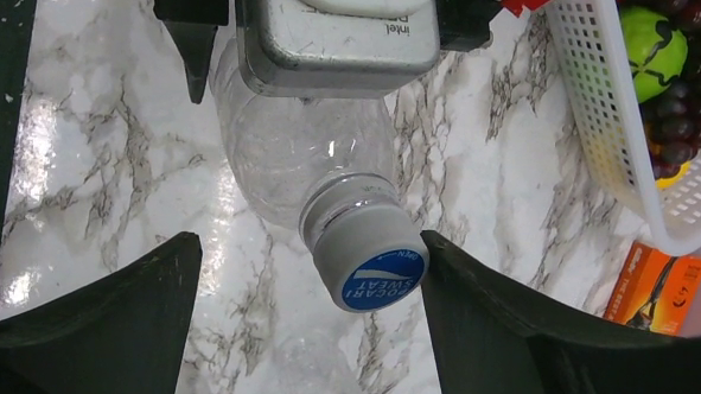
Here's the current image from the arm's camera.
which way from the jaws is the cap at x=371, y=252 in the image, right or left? right
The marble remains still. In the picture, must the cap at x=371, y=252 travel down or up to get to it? up
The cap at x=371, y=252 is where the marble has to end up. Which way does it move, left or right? right
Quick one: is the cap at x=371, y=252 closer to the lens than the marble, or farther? closer
